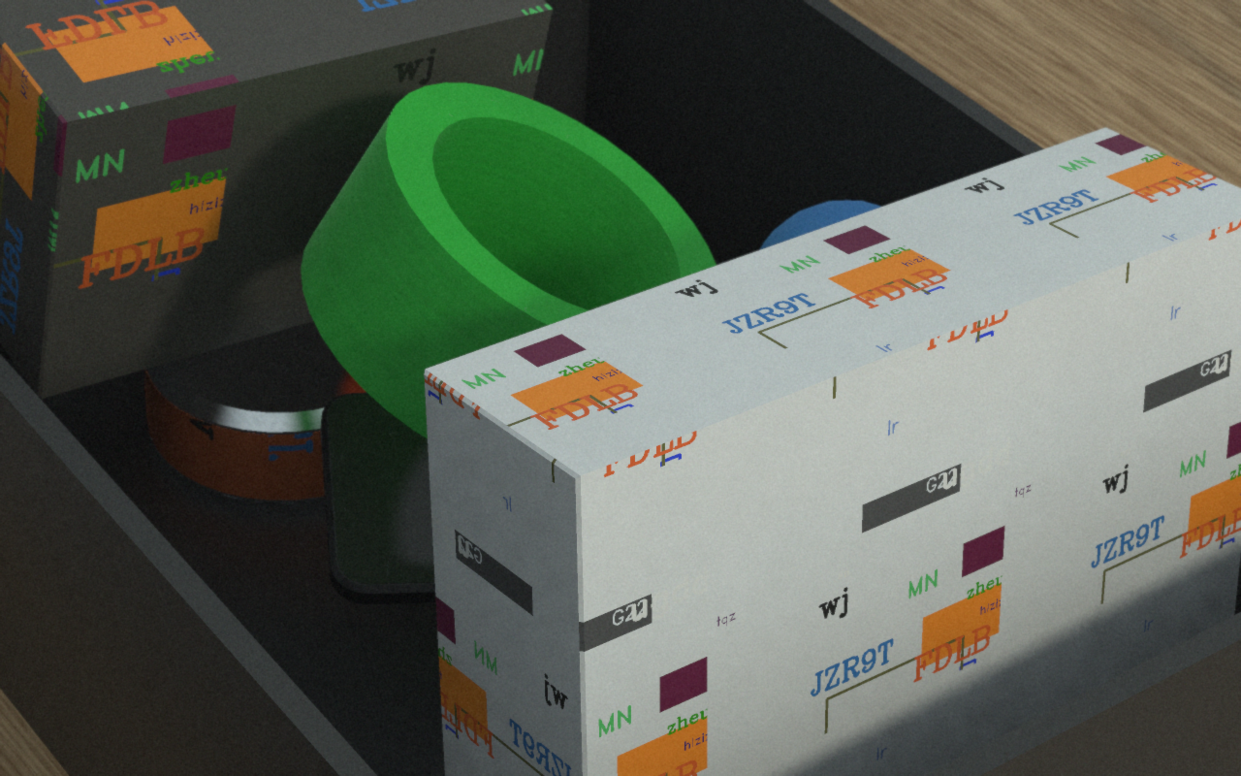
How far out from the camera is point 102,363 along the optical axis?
2.769ft

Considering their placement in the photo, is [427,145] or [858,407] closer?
[858,407]

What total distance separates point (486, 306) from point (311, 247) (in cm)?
7.0

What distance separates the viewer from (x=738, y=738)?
0.69 m

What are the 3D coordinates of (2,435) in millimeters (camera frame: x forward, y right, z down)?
(760, -157, 12)

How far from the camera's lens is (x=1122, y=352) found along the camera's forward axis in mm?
722

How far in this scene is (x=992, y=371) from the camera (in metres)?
0.69

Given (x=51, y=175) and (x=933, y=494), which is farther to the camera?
(x=51, y=175)

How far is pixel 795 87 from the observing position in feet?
3.08

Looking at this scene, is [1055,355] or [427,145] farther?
[427,145]

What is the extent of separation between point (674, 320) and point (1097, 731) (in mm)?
134

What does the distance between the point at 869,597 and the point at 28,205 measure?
26.3 cm

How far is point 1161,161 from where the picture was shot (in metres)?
0.76

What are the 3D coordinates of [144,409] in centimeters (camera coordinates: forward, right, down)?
(93.4, -14.8, 0.7)

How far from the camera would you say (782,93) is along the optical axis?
945mm

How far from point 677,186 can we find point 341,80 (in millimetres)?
214

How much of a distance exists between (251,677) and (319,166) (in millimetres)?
213

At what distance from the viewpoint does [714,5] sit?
960 millimetres

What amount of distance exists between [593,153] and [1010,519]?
176 mm

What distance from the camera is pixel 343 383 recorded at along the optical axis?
0.89 meters

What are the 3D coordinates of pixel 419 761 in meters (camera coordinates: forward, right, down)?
(0.817, -0.055, 0.102)
